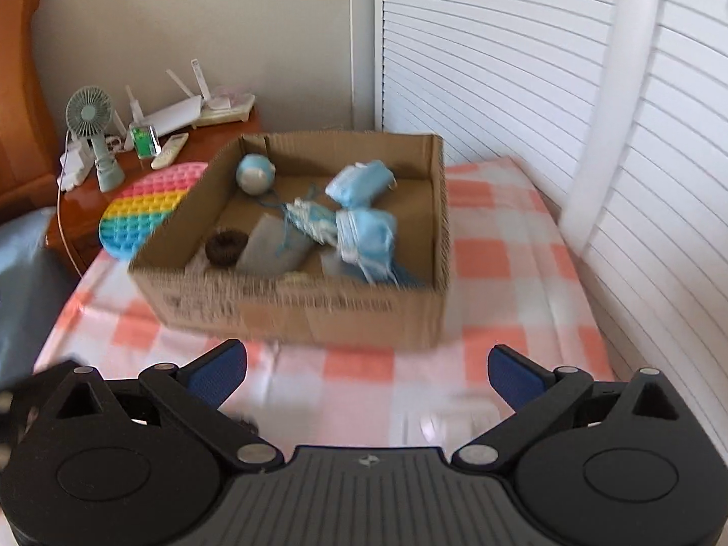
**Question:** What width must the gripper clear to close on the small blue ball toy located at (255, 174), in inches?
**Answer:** About 1.8in across.

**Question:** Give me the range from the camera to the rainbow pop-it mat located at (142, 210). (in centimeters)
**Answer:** About 43.8cm.

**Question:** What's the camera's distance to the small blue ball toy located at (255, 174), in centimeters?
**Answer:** The camera is 41.0cm from the small blue ball toy located at (255, 174).

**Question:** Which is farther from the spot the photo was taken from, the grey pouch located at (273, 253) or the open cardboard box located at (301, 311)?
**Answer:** It would be the grey pouch.

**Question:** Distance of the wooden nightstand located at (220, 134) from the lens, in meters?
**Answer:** About 0.737m from the camera.

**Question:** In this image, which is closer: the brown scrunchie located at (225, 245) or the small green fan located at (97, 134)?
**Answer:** The brown scrunchie.

